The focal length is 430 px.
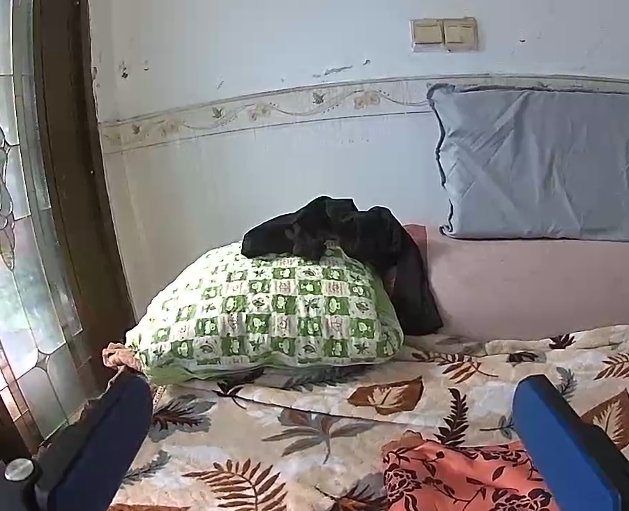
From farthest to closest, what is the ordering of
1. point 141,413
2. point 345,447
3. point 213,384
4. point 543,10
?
point 543,10, point 213,384, point 345,447, point 141,413

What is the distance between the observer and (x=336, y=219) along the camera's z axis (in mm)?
931

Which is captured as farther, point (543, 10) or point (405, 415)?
point (543, 10)

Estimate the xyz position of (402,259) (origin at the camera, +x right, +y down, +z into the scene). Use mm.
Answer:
(191, 9, 923)

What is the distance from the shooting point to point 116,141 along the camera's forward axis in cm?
127.4

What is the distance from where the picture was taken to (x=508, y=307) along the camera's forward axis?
0.836 meters

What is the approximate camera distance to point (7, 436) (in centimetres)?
79.3

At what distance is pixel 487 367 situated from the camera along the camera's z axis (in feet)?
2.535

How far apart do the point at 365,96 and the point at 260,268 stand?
55.0 centimetres

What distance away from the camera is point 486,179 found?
3.043ft

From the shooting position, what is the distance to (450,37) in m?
0.972

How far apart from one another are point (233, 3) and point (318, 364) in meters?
1.007

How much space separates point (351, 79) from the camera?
1.067 m

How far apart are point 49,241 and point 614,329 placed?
1.433 meters

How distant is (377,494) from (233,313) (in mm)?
417

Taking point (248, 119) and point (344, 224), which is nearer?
point (344, 224)

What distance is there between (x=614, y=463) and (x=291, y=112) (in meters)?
1.157

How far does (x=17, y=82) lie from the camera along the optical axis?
34.10 inches

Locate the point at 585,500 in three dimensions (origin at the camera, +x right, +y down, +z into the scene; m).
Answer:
(0.059, 0.054, 0.068)

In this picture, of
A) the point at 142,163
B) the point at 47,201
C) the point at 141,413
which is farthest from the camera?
the point at 142,163

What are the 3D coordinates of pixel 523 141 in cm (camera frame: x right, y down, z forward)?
(49.1, -27.1, 89.8)

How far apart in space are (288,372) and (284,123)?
678 millimetres

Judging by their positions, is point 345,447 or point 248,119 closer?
point 345,447
